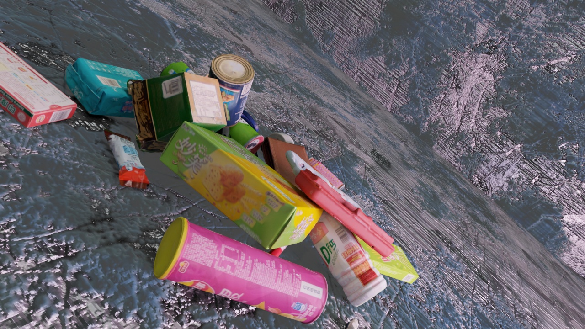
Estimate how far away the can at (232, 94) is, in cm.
73.6
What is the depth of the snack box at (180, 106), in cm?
65.9
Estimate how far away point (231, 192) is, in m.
0.587
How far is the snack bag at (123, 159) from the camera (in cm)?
58.0
